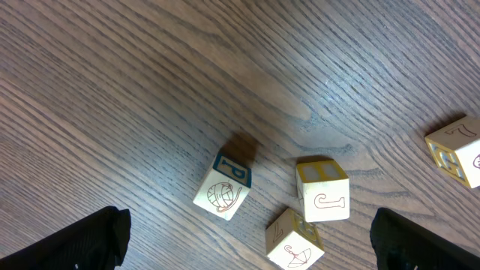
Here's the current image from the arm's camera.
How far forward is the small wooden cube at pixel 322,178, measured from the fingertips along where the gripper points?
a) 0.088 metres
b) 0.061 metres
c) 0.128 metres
b
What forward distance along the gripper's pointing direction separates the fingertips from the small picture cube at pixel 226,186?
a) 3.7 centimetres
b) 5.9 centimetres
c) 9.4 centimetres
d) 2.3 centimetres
b
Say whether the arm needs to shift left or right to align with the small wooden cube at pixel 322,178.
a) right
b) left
a
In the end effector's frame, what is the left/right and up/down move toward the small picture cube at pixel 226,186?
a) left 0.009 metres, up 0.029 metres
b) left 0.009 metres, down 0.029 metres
b
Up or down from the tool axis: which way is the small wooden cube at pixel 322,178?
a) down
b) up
a
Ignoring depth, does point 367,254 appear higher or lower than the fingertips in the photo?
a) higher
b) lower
b
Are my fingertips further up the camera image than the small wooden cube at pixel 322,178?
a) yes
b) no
b
